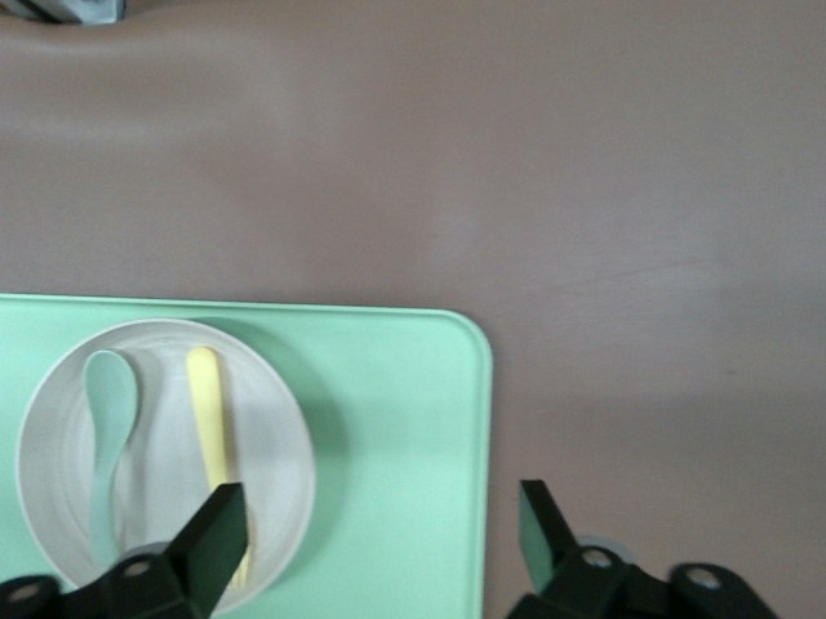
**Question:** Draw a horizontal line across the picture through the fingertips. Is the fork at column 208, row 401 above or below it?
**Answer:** above

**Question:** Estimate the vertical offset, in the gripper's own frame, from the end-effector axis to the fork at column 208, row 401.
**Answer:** down: 20mm

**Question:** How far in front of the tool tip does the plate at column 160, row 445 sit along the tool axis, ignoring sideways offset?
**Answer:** about 175mm

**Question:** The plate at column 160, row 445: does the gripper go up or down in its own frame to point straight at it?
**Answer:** down

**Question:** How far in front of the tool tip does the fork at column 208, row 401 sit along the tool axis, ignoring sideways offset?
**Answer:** about 169mm

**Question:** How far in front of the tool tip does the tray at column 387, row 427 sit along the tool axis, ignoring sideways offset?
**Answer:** about 167mm

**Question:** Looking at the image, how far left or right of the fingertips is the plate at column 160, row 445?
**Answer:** left: 164mm

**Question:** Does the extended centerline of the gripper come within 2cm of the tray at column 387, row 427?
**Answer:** no

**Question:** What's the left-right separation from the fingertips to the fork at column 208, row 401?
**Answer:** left: 127mm

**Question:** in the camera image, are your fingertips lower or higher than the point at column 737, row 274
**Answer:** lower

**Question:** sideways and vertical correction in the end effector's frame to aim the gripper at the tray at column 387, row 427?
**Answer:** left: 7mm and down: 37mm

